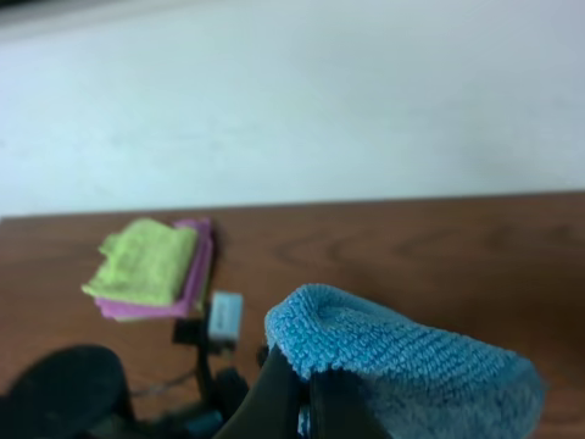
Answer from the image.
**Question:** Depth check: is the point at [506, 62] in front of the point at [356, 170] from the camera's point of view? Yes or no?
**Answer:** yes

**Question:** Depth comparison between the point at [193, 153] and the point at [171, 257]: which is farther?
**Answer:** the point at [193, 153]

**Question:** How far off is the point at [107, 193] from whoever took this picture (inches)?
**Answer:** 33.1 in

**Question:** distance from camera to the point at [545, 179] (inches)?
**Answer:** 23.5 in

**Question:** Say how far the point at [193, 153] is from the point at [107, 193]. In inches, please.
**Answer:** 10.0 in

